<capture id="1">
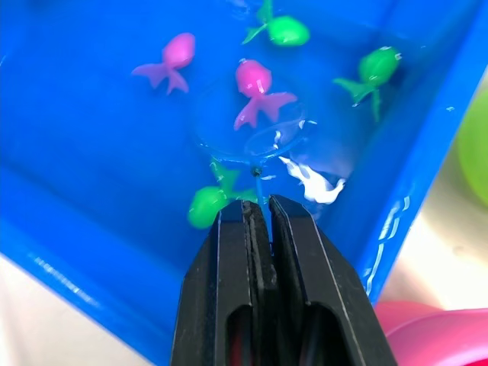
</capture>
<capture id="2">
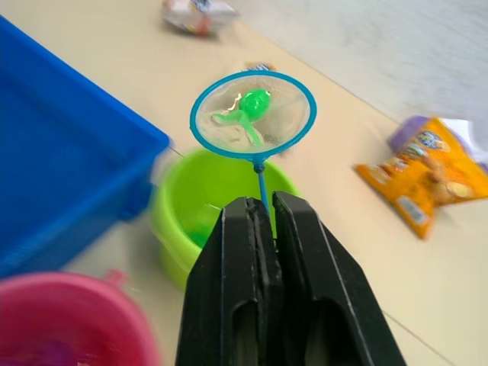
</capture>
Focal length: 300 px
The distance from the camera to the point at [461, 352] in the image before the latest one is 3.4 inches.
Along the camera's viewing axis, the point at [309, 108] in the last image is 6.9 inches out.
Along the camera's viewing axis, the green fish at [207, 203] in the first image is 6.0 inches out.
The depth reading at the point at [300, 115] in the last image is 6.9 inches.
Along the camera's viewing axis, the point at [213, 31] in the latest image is 20.7 inches out.
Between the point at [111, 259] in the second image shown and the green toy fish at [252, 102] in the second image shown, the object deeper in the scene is the point at [111, 259] in the second image shown.
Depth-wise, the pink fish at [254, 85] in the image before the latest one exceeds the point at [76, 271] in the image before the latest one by 2.9 inches.
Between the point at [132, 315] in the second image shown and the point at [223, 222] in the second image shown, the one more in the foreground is the point at [223, 222] in the second image shown.
